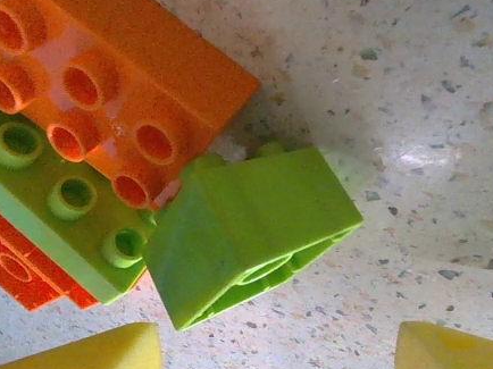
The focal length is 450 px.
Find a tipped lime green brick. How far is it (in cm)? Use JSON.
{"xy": [247, 231], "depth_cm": 7.3}
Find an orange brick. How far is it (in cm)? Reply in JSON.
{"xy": [110, 72], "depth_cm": 7.8}
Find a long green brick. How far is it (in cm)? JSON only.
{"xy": [19, 185], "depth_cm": 9.5}
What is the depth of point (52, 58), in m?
0.082
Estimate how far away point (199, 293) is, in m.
0.080
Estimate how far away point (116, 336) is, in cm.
8.2
